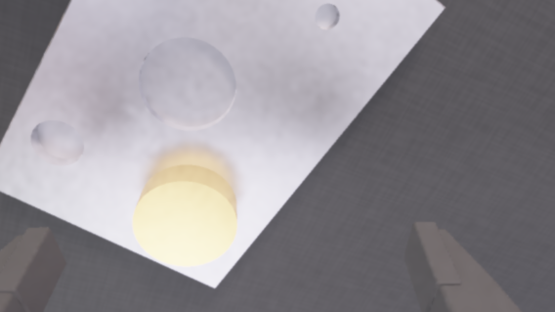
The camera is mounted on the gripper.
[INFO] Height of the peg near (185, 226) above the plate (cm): 1.2
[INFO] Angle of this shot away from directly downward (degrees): 27
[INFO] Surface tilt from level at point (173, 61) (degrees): 0
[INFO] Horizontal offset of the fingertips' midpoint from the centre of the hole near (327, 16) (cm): 6.1
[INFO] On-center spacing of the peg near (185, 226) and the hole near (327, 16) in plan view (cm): 8.2
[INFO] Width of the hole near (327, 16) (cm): 0.8
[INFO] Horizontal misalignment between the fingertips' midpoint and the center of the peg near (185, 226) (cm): 2.2
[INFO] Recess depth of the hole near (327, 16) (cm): 0.4
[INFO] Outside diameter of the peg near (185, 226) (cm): 3.5
